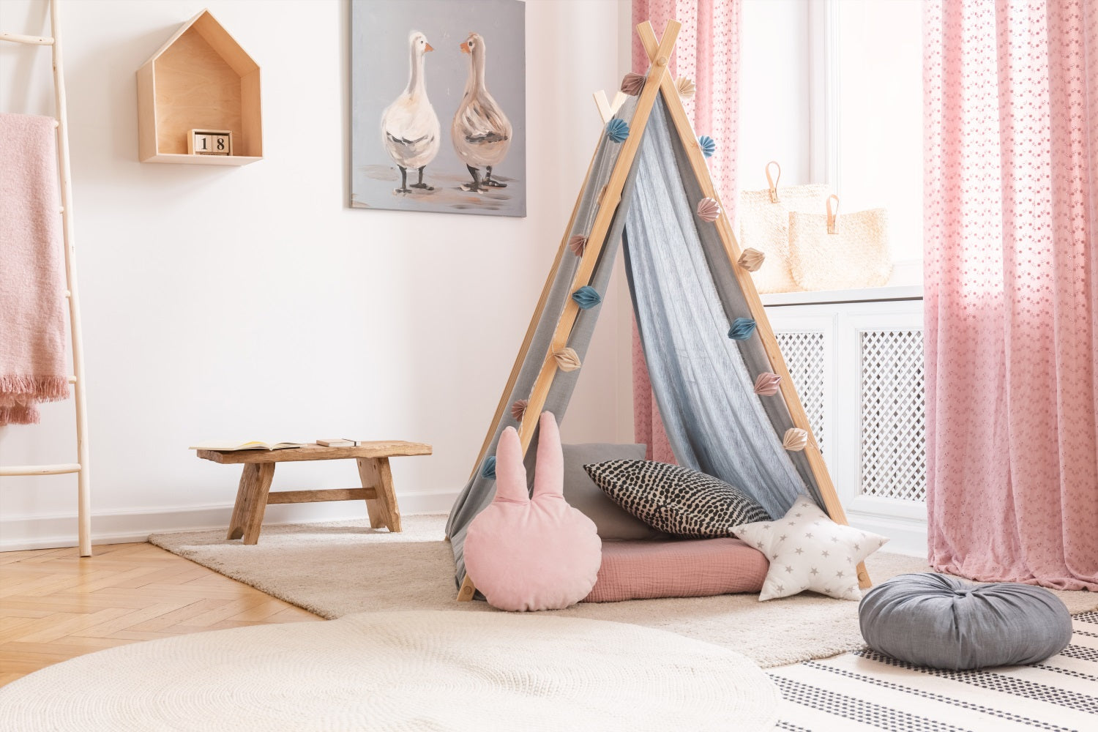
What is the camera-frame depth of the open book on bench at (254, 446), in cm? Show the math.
Opposite edges: (190, 446), (303, 444)
Real size parallel to the image plane ≈ 33.8 cm
Size in the image = √((303 - 190)² + (446 - 444)²) = 113 px
Focal length ≈ 1040 px
Distance = focal length · real size / size in the image = 1040 · 33.8 / 113 = 311.1 cm
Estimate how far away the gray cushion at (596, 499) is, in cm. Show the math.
Opposite edges: (563, 444), (668, 536)
Real size parallel to the image plane ≈ 37.3 cm
Size in the image = √((668 - 563)² + (536 - 444)²) = 140 px
Distance = focal length · real size / size in the image = 1040 · 37.3 / 140 = 277.1 cm
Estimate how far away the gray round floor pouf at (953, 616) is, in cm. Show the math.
Opposite edges: (859, 610), (1071, 637)
Real size parallel to the image plane ≈ 37.4 cm
Size in the image = √((1071 - 859)² + (637 - 610)²) = 214 px
Distance = focal length · real size / size in the image = 1040 · 37.4 / 214 = 181.8 cm
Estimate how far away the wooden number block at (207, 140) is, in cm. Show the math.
Opposite edges: (187, 141), (232, 142)
Real size parallel to the image plane ≈ 14.5 cm
Size in the image = √((232 - 187)² + (142 - 141)²) = 45 px
Distance = focal length · real size / size in the image = 1040 · 14.5 / 45 = 335.1 cm
